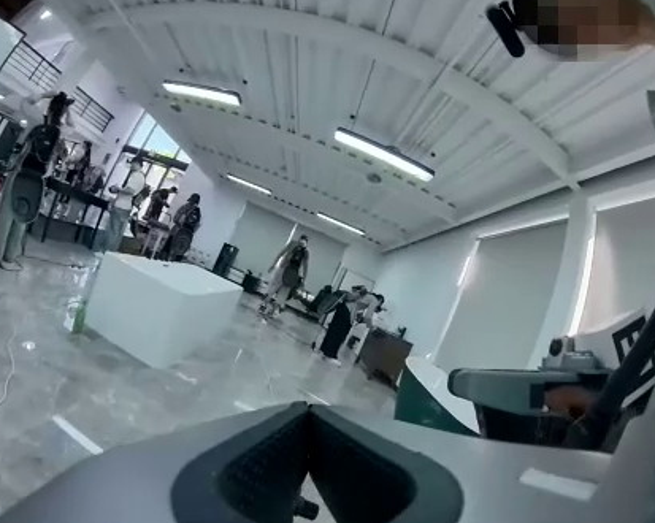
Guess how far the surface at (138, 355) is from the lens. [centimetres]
Roughly 122.7 centimetres from the viewpoint.
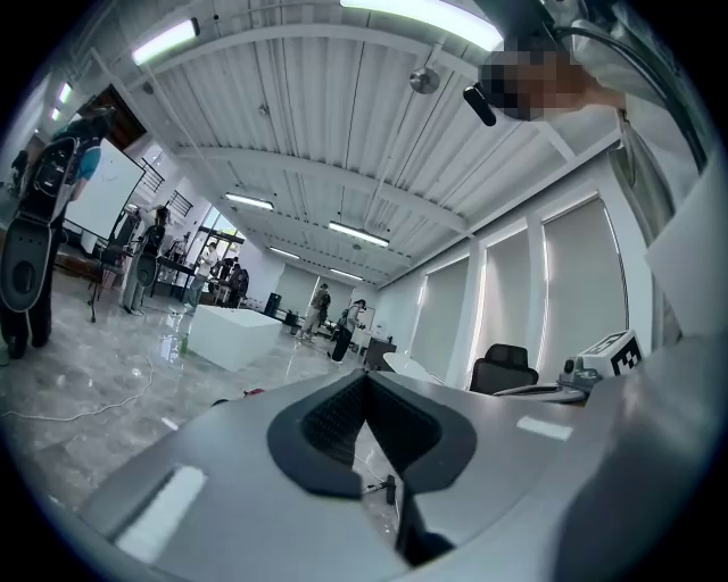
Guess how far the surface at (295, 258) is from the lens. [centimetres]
Roughly 496.9 centimetres from the viewpoint.
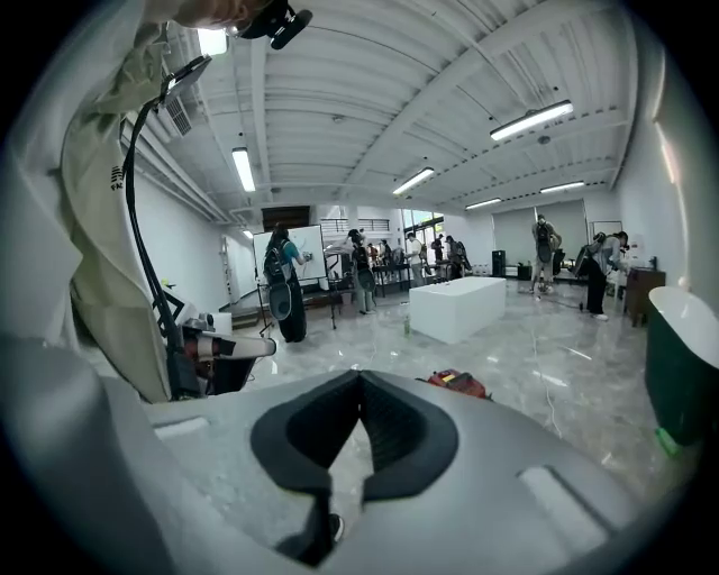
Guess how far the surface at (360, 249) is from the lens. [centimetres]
Roughly 312.5 centimetres from the viewpoint.
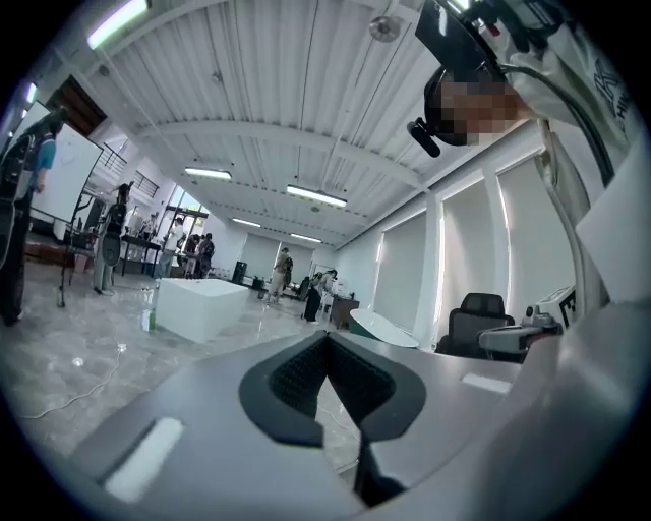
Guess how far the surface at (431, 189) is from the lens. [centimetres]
Roughly 208.2 centimetres from the viewpoint.
